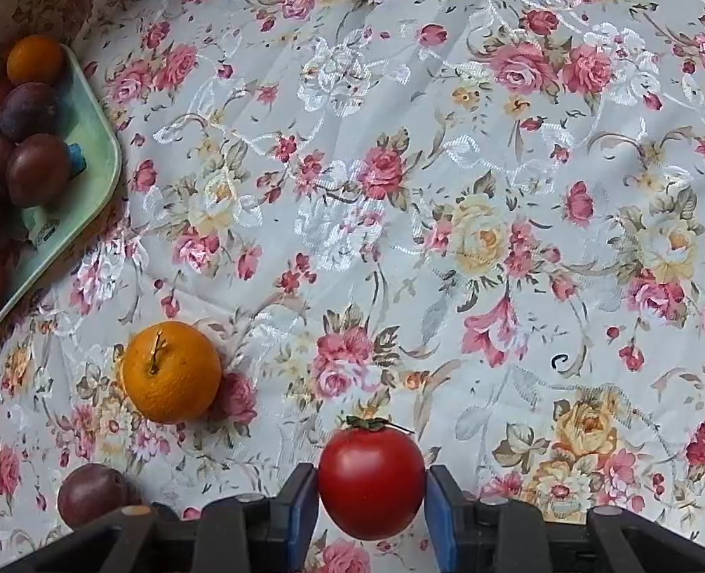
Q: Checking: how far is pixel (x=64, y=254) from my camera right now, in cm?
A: about 25.1 centimeters
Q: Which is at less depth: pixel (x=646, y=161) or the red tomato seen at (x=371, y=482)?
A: the red tomato seen at (x=371, y=482)
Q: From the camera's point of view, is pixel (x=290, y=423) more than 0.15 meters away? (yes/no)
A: yes
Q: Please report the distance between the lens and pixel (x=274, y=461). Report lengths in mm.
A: about 208 millimeters
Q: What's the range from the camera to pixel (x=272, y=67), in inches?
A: about 9.5 inches
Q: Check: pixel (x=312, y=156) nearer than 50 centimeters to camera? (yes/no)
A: yes
